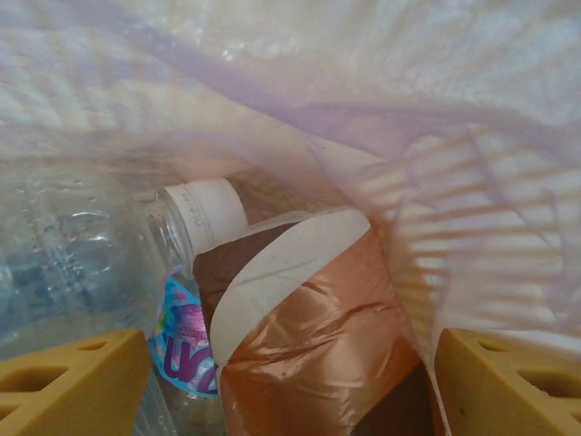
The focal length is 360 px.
(1) Could you estimate how far pixel <192, 309> is from the camera?
Solution: 5.5 inches
(2) Tell me the distance from the viewpoint to pixel <318, 351>.
Solution: 3.0 inches
(3) At what distance from the camera does pixel <70, 374> appear?
Solution: 2.7 inches
